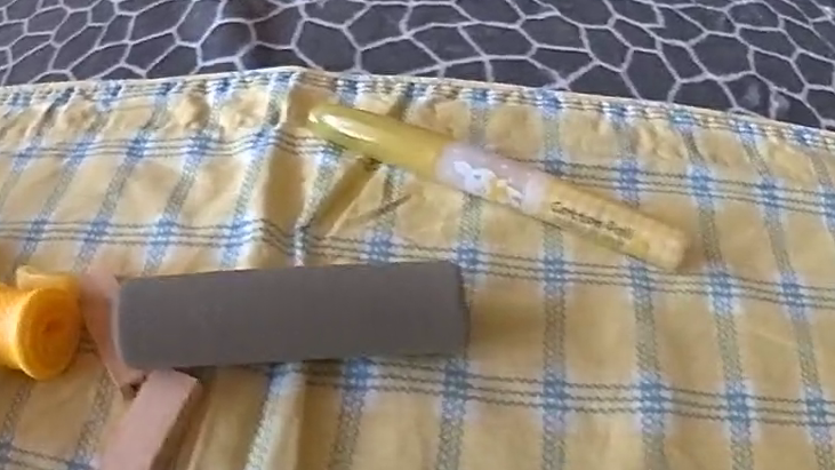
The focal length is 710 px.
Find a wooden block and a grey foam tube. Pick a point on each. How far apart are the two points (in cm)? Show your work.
Wooden block: pixel (139, 447), depth ≈ 19.1 cm
Grey foam tube: pixel (222, 318), depth ≈ 19.3 cm
Difference in the image plane ≈ 4.4 cm
Depth difference = 19.3 − 19.1 = 0.2 cm
Distance = √(difference in the image plane² + depth difference²) = √(4.4² + 0.2²) = 4.4 cm
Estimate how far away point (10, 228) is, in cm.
25.6
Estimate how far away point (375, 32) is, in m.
0.32
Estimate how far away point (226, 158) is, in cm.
26.4
